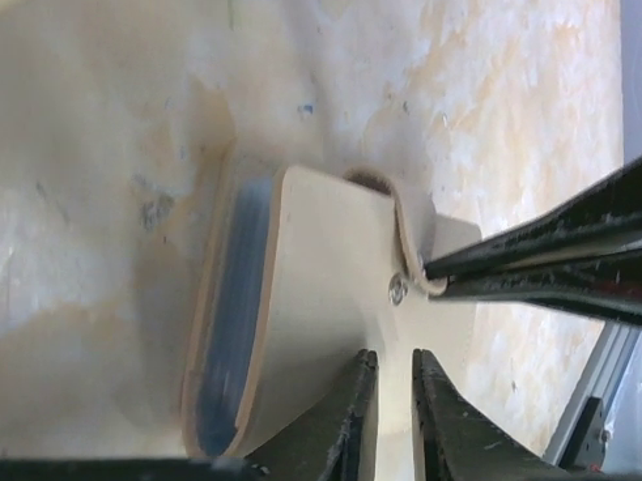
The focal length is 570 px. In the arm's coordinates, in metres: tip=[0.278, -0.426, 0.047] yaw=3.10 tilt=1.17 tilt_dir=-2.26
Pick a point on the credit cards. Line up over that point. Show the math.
Credit cards: at (226, 307)
Spot straight below the gripper: (297, 349)
Gap right in the image: about -0.028 m
Gap up in the image: about 0.015 m
Image right, in the arm's axes = (cos(yaw), sin(yaw)) = (cos(3.10), sin(3.10)) = (-0.999, 0.042)
Image up, in the arm's axes = (-sin(yaw), cos(yaw)) = (-0.042, -0.999)
Move = gap right * image right + gap up * image up = -0.028 * (-0.999, 0.042) + 0.015 * (-0.042, -0.999) = (0.027, -0.016) m
New position = tip + move = (0.278, -0.426) + (0.027, -0.016) = (0.305, -0.442) m
Length of the move = sqrt(0.027^2 + (-0.016)^2) = 0.031 m
Already lined up (within 0.02 m)? 0.031 >= 0.02, so no
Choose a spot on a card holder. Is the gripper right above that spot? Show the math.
Card holder: at (321, 282)
Spot straight below the gripper: (297, 349)
Gap right in the image: about -0.022 m (as if seen from straight overhead; perspective puts the point's pixel right of the landing spot)
Gap up in the image: about 0.022 m
Image right, in the arm's axes = (cos(yaw), sin(yaw)) = (cos(3.10), sin(3.10)) = (-0.999, 0.042)
Image up, in the arm's axes = (-sin(yaw), cos(yaw)) = (-0.042, -0.999)
Move = gap right * image right + gap up * image up = -0.022 * (-0.999, 0.042) + 0.022 * (-0.042, -0.999) = (0.021, -0.023) m
New position = tip + move = (0.278, -0.426) + (0.021, -0.023) = (0.299, -0.449) m
Length of the move = sqrt(0.021^2 + (-0.023)^2) = 0.031 m
Lined up (within 0.02 m)? 0.031 >= 0.02, so no
